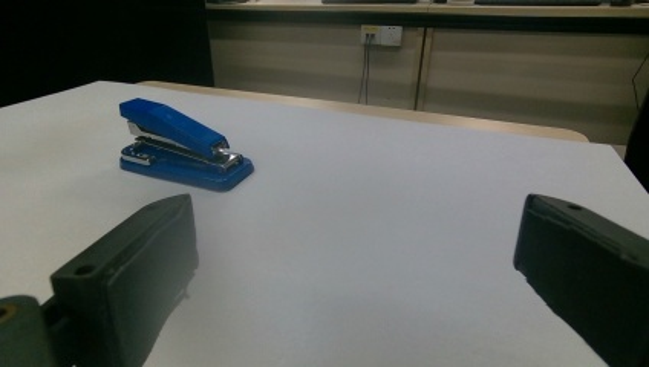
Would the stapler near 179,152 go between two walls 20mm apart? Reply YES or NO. NO
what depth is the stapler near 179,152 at 0.306m
